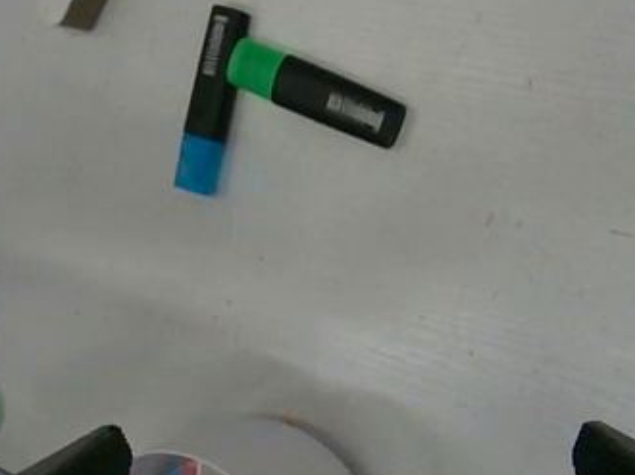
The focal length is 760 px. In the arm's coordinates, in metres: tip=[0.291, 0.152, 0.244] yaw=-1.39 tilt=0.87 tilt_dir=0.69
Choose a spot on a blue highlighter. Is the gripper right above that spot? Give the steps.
Blue highlighter: at (210, 114)
Where the gripper would land: (610, 300)
Offset right in the picture ≈ -0.219 m
Offset up in the picture ≈ 0.095 m
Picture right, in the arm's axes = (cos(yaw), sin(yaw)) = (cos(-1.39), sin(-1.39)) = (0.180, -0.984)
Picture up, in the arm's axes = (-sin(yaw), cos(yaw)) = (0.984, 0.180)
Move = offset right × picture right + offset up × picture up = -0.219 × (0.180, -0.984) + 0.095 × (0.984, 0.180) = (0.054, 0.233) m
Target = tip + move = (0.291, 0.152) + (0.054, 0.233) = (0.345, 0.385) m
Length of the move = √(0.054² + 0.233²) = 0.239 m
Lined up (within 0.02 m)? 0.239 ≥ 0.02, so no
